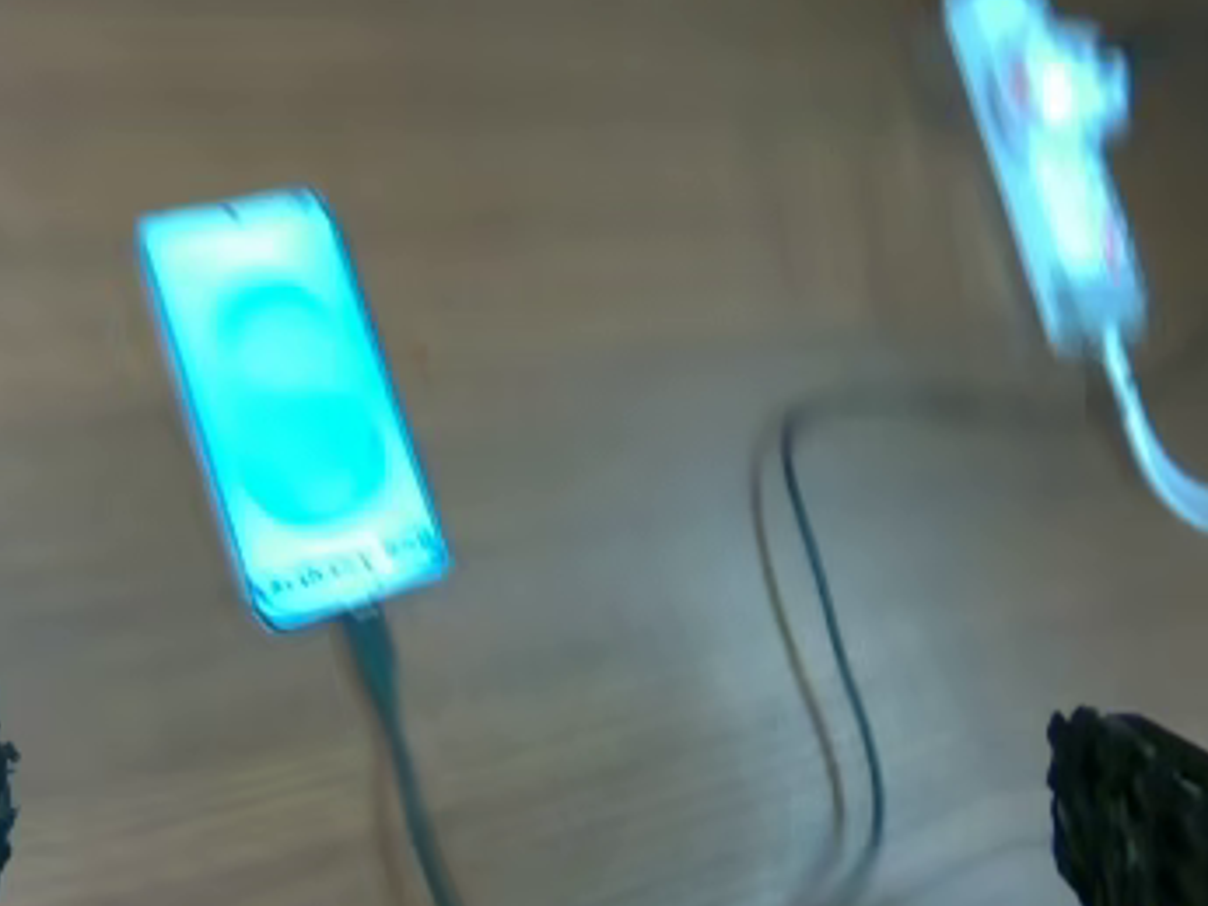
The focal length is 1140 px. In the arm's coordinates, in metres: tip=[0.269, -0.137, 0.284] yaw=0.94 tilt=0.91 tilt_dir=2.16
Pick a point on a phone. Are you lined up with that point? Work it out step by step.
Phone: at (292, 414)
Spot straight below the gripper: (150, 792)
Error right in the image ≈ 0.029 m
Error up in the image ≈ 0.124 m
Image right, in the arm's axes = (cos(yaw), sin(yaw)) = (cos(0.94), sin(0.94)) = (0.590, 0.808)
Image up, in the arm's axes = (-sin(yaw), cos(yaw)) = (-0.808, 0.590)
Move = error right × image right + error up × image up = 0.029 × (0.590, 0.808) + 0.124 × (-0.808, 0.590) = (-0.083, 0.097) m
New position = tip + move = (0.269, -0.137) + (-0.083, 0.097) = (0.186, -0.040) m
Length of the move = √((-0.083)² + 0.097²) = 0.128 m
Lined up (within 0.02 m)? 0.128 ≥ 0.02, so no
